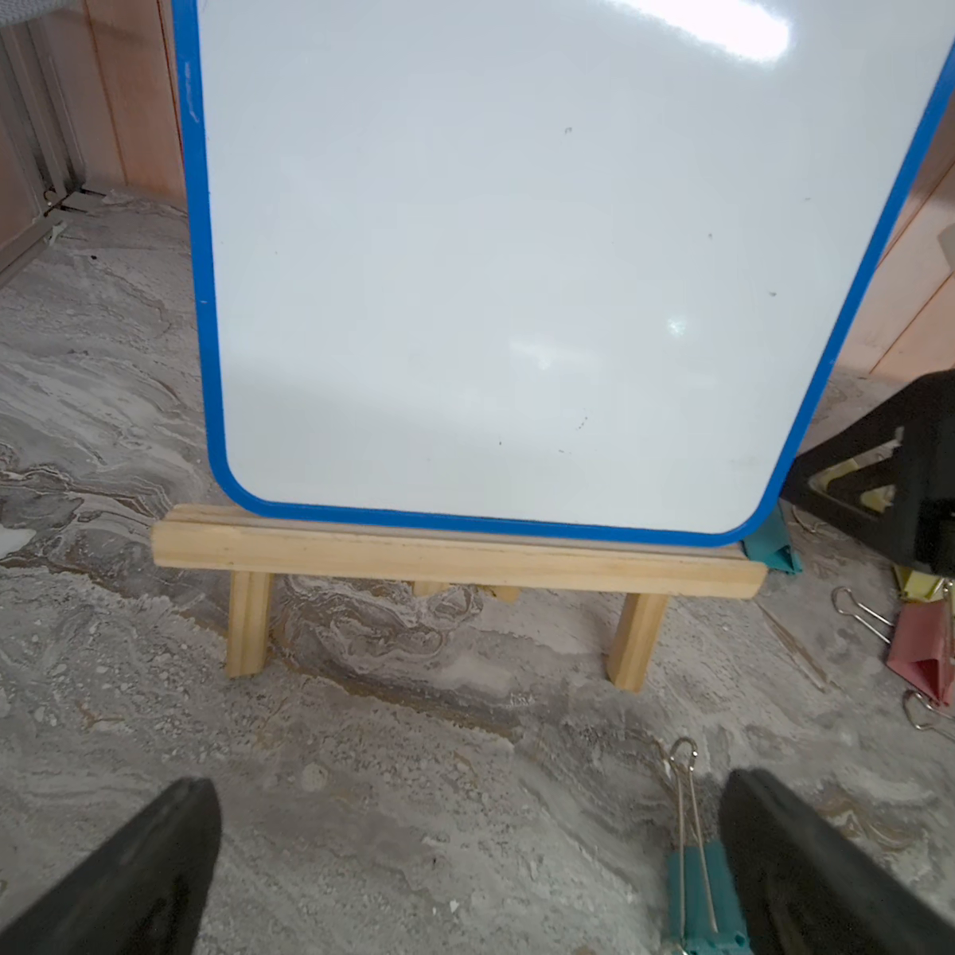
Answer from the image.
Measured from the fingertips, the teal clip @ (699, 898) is 15.9 cm away.
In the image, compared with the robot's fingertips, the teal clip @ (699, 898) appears lower.
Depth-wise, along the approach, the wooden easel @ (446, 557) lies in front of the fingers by 9.3 cm.
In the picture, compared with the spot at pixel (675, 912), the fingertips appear higher.
